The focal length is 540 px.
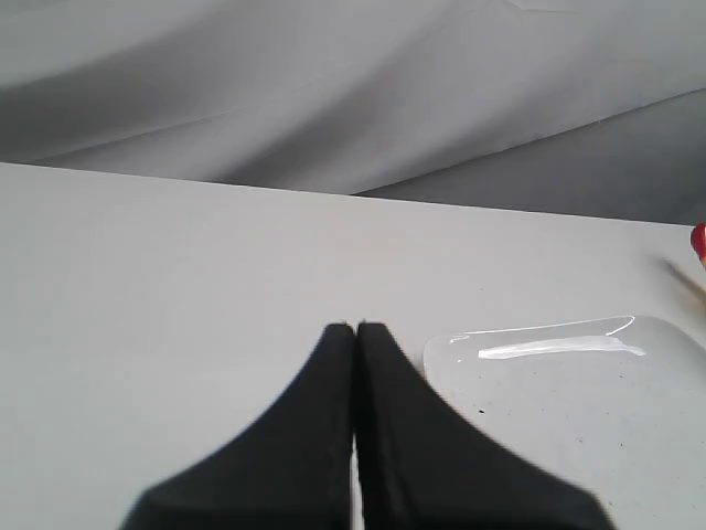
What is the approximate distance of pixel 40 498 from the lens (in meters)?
0.294

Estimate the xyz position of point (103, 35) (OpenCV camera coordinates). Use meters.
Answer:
(-0.350, -0.288, 0.774)

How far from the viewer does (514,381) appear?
391 millimetres

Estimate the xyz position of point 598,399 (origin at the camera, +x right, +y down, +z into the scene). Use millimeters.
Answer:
(172, 110, 382)

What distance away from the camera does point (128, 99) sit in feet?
2.678

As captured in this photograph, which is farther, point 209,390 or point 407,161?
point 407,161

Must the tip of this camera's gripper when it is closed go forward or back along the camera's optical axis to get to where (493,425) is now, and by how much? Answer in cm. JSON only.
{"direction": "forward", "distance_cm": 23.3}

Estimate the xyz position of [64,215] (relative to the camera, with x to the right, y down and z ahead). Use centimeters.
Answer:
(-30.2, -2.6, 57.7)

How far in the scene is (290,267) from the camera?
518mm

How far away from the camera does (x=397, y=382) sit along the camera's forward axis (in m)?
0.089

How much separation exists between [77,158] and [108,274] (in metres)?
0.467

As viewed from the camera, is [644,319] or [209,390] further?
[644,319]

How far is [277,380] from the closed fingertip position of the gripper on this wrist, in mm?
277

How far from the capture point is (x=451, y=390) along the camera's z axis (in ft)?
1.232

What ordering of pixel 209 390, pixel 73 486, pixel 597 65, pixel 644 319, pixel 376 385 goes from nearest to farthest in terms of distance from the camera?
pixel 376 385 < pixel 73 486 < pixel 209 390 < pixel 644 319 < pixel 597 65

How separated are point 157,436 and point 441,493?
321 millimetres

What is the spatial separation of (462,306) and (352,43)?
454 millimetres

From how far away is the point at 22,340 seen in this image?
40.4 centimetres

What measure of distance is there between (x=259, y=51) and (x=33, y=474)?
619 mm

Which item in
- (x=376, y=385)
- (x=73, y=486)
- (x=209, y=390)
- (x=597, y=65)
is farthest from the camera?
(x=597, y=65)

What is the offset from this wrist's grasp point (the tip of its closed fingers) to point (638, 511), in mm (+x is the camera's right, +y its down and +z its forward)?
(159, 120, 187)

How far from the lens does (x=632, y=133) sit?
0.798 meters

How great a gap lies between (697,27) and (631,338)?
20.17 inches

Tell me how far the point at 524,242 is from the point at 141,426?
16.62 inches

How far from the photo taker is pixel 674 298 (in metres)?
0.511

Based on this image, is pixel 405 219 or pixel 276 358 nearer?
pixel 276 358

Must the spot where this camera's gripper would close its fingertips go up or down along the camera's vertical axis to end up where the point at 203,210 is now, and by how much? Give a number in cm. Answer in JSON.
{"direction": "up", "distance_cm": 6.6}
